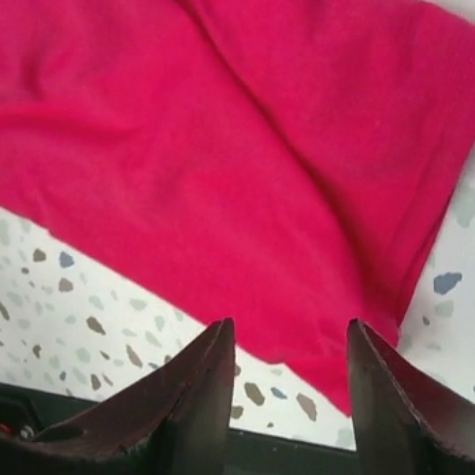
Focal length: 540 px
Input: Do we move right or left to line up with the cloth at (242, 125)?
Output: Left
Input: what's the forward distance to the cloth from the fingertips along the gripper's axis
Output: 13.6 cm
